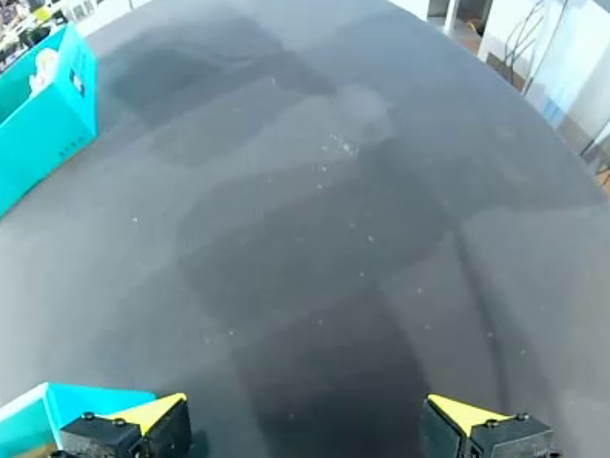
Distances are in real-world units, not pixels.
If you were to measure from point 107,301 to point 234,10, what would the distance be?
65.4cm

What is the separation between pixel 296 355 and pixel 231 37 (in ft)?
1.851

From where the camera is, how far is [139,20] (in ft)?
2.232

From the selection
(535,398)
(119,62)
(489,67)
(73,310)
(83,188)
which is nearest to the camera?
(535,398)

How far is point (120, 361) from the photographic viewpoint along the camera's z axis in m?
0.279

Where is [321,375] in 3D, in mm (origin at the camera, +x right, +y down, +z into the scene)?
(14, 127, 263)

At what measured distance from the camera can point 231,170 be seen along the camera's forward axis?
1.233ft

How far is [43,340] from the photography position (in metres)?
0.294

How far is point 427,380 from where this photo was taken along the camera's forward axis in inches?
9.94

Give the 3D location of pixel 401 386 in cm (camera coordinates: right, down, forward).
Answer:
(8.5, 13.5, 25.2)

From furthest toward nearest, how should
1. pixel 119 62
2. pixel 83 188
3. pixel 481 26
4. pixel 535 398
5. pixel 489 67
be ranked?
pixel 481 26
pixel 119 62
pixel 489 67
pixel 83 188
pixel 535 398

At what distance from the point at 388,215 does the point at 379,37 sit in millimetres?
374

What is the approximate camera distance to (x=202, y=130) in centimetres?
41.5

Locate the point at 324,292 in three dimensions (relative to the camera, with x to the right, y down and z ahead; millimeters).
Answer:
(18, 58, 299)

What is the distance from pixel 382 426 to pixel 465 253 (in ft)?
0.617

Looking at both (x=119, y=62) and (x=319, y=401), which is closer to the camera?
(x=319, y=401)

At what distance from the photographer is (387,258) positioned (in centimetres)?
30.9

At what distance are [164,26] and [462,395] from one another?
2.899 ft

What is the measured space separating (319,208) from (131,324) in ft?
0.765

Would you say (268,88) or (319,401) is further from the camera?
(268,88)

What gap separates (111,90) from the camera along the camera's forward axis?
20.11 inches

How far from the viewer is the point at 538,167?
35.4 centimetres

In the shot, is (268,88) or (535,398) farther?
(268,88)
